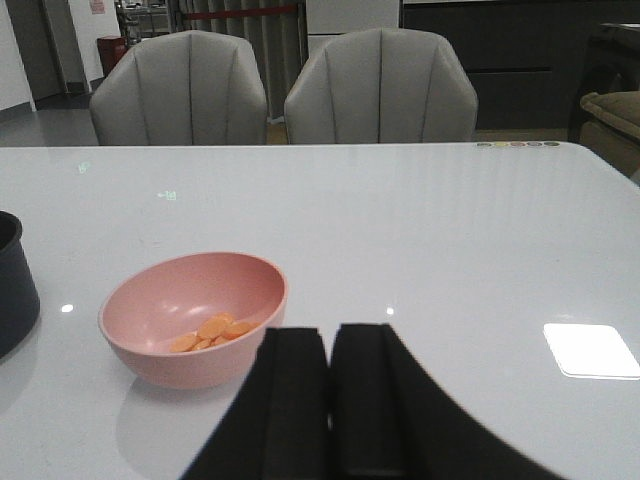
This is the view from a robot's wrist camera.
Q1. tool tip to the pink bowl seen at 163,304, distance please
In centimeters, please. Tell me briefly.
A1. My estimate: 32.1 centimetres.

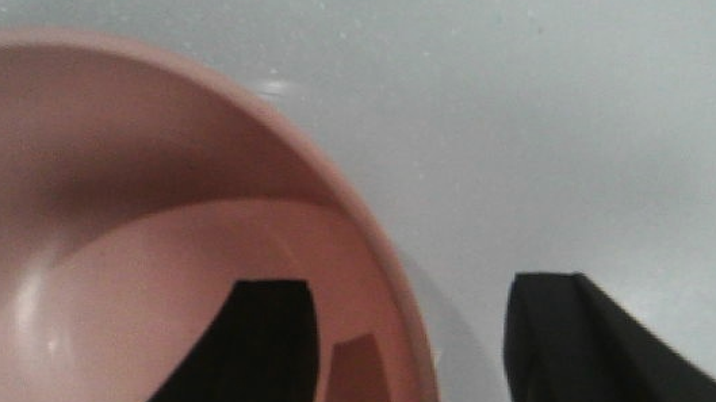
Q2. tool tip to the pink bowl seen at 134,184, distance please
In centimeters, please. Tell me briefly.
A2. My estimate: 7.8 centimetres.

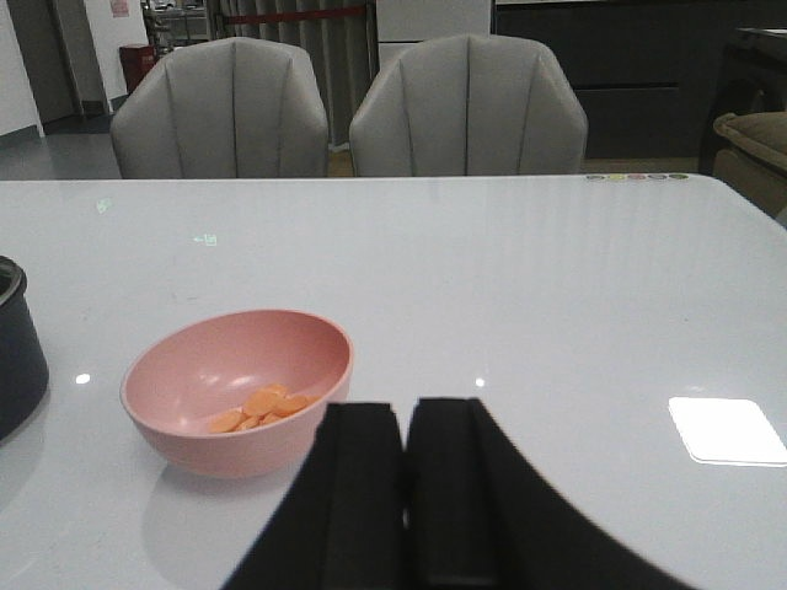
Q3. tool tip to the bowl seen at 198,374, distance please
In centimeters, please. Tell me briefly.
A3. My estimate: 32.1 centimetres.

